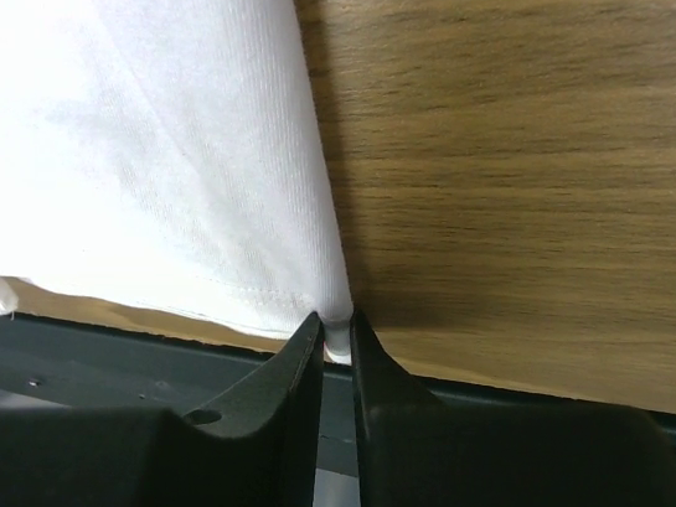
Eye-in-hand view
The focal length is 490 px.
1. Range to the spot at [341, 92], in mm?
89 millimeters
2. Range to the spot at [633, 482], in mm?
30 millimeters
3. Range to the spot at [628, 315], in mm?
110 millimeters
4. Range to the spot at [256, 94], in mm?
88 millimeters
